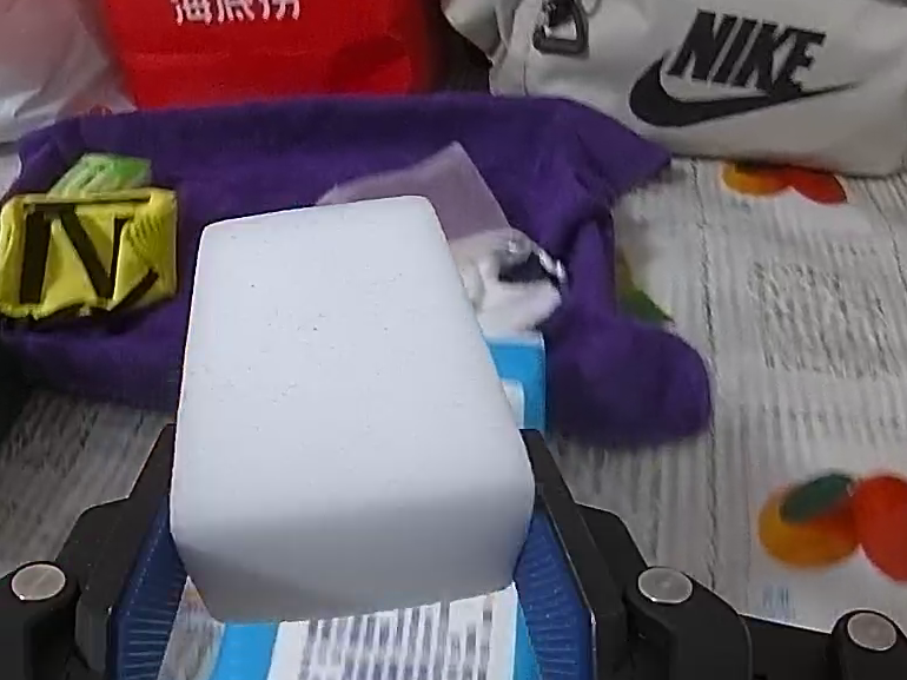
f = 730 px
Q1. If the box drawn around the grey Nike pouch at 739,8 is expanded until it covers the white sponge block at 352,466 too, which vertical edge of the box stays where it was, the left or right one? Format: JSON
A1. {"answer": "right"}

Q2. If a box is put right beside the grey Nike pouch at 739,8 on its left-hand side in the picture, is it horizontally closer to the white sponge block at 352,466 than the grey Nike pouch at 739,8 is? Format: JSON
A2. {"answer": "yes"}

Q3. In a depth map where nearer surfaces are rendered brighter, which of the grey Nike pouch at 739,8 or the white sponge block at 352,466 would appear darker? Format: JSON
A3. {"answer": "the grey Nike pouch"}

